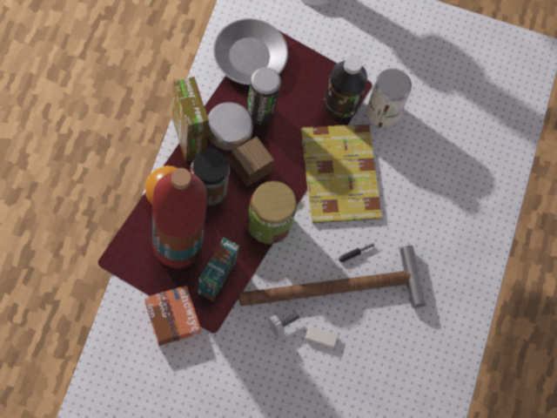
Q1. From the camera, how far is the plug at pixel (354, 252)?
A1. approximately 2.35 m

Q2. how far between the cube at pixel (251, 161) and the plug at pixel (354, 252)
A2. approximately 0.25 m

Q3. Estimate the camera's range to pixel (237, 170).
A3. approximately 2.39 m

